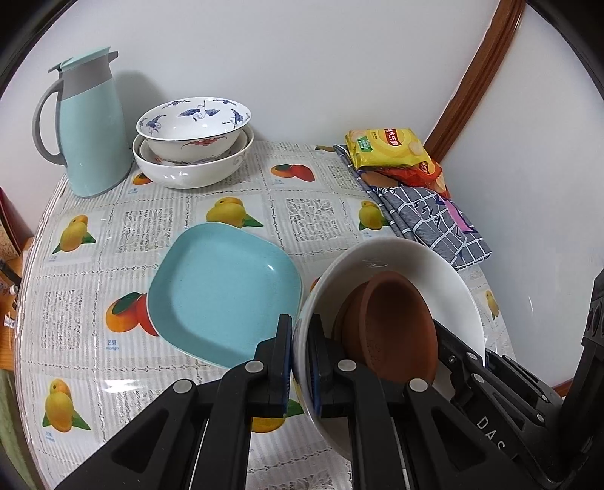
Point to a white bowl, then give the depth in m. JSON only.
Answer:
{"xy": [189, 170], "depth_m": 0.252}

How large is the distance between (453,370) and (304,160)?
1.440 ft

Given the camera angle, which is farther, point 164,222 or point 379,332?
point 164,222

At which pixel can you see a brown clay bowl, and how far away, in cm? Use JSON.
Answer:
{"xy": [393, 324], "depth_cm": 12.7}

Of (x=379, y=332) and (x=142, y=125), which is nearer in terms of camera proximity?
(x=379, y=332)

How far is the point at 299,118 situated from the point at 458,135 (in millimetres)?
498

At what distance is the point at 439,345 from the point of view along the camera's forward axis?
0.119m

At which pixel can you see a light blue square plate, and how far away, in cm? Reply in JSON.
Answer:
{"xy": [223, 290], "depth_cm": 23.4}

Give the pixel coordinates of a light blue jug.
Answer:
(91,128)

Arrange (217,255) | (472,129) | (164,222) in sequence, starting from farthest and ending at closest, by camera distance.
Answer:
(472,129) → (164,222) → (217,255)

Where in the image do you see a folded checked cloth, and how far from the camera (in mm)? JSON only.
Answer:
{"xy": [434, 219], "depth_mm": 405}

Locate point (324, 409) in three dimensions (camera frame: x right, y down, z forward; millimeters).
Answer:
(9, 49, 65)

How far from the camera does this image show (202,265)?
0.235 meters

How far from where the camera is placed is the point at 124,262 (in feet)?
0.746

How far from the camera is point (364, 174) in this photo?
45.4 cm

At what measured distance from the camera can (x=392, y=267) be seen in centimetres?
13.3

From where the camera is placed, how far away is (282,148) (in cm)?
44.8

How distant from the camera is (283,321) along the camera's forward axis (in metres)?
0.107

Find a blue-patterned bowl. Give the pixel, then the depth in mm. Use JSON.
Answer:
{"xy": [193, 124], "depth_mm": 335}

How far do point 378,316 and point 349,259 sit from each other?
0.042 m

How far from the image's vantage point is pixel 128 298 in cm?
20.9

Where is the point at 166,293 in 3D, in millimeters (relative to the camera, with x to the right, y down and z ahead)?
(-128, 30, 199)

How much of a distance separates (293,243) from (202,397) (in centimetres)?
26.0
